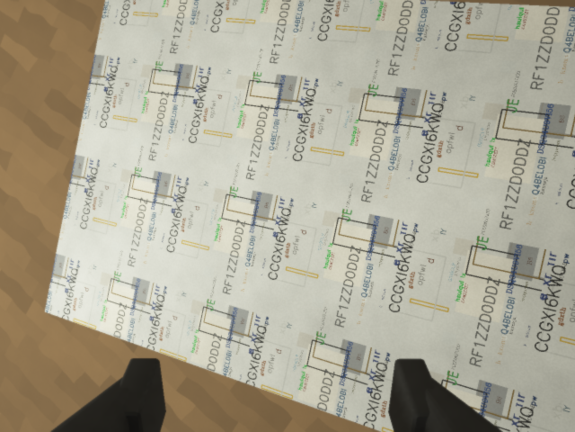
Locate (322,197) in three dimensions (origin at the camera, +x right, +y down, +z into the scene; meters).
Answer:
(0.018, -0.010, 0.232)

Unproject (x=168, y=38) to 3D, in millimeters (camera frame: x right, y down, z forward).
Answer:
(-71, -105, 264)

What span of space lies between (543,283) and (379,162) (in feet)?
0.298

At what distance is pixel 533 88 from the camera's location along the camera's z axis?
0.672ft

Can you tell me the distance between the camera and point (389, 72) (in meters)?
0.224

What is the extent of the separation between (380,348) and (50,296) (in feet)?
0.679

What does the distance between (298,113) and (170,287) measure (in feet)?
0.400

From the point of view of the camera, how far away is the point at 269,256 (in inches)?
9.42

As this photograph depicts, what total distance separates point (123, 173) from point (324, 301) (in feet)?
0.470

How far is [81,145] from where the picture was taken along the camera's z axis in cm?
28.0

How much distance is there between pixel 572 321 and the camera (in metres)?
0.197

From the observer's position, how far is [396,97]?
8.77 inches

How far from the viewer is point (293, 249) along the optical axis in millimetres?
236

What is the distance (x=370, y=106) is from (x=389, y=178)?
0.038 meters

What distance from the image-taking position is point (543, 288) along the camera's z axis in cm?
20.0

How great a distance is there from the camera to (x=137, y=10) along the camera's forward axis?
0.271 m

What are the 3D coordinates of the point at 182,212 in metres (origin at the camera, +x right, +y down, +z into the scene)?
(-0.060, -0.002, 0.256)
